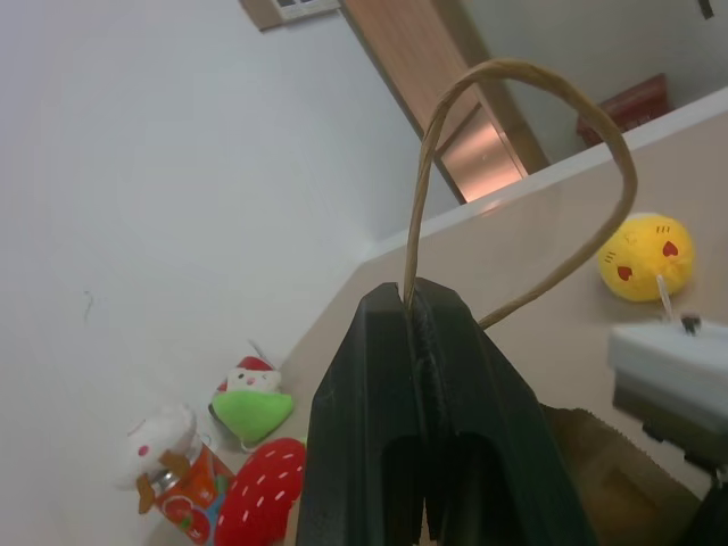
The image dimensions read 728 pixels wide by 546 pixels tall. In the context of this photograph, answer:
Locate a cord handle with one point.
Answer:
[534, 73]

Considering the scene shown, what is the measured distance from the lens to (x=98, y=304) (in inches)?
22.45

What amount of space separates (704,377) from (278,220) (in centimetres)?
74.0

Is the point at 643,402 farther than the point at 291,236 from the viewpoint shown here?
No

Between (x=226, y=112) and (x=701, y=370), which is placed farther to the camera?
(x=226, y=112)

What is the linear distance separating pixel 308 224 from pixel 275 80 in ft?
0.999

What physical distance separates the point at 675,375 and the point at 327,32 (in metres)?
1.122

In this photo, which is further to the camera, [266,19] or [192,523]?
[266,19]

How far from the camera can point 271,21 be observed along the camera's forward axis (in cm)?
91.5

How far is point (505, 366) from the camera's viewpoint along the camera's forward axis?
6.8cm

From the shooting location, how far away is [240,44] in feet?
2.827

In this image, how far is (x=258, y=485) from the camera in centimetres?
35.6

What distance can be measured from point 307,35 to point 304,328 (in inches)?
26.23

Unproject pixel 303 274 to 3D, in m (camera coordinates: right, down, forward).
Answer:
(-0.108, 0.001, 0.816)

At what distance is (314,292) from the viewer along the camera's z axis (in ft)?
2.694

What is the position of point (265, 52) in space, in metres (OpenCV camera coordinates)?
(-0.195, -0.444, 0.897)

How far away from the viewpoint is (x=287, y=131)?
0.881 meters

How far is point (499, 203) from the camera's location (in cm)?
75.8
